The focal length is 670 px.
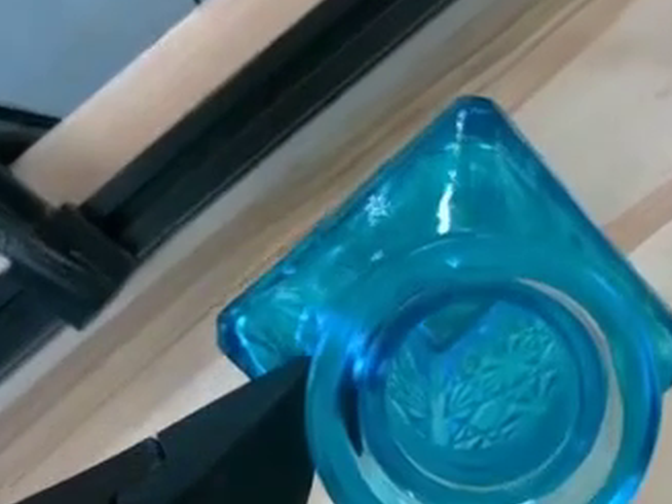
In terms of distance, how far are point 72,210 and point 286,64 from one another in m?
0.069

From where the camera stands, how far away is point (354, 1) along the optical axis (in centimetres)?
18.5

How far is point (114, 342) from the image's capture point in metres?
0.222

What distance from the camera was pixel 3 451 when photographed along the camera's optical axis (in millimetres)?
230

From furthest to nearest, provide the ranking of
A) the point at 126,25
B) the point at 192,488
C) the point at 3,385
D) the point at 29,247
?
the point at 126,25, the point at 3,385, the point at 29,247, the point at 192,488

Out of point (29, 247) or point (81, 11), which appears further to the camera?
point (81, 11)

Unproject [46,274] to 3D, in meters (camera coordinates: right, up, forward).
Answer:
(-0.073, -0.006, 0.187)

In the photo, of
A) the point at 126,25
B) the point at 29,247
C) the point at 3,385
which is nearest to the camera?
the point at 29,247

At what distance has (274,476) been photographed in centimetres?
8.6

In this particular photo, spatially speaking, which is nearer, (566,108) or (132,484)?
(132,484)

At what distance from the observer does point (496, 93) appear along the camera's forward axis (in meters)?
0.202

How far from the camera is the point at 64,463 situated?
0.228 meters

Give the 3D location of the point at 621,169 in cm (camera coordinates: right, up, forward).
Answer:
(9.0, 2.6, 19.9)

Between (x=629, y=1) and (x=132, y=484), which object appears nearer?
(x=132, y=484)

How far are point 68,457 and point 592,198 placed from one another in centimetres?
18.6

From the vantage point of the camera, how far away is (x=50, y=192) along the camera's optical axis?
0.663 ft

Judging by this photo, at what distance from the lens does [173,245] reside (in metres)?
0.217

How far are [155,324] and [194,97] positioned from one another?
71 mm

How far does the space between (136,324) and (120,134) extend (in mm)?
58

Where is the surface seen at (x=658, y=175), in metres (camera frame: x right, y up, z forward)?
(0.102, 0.025, 0.198)

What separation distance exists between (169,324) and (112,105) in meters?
0.067

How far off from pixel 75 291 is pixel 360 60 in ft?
0.325

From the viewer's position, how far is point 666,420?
8.05 inches
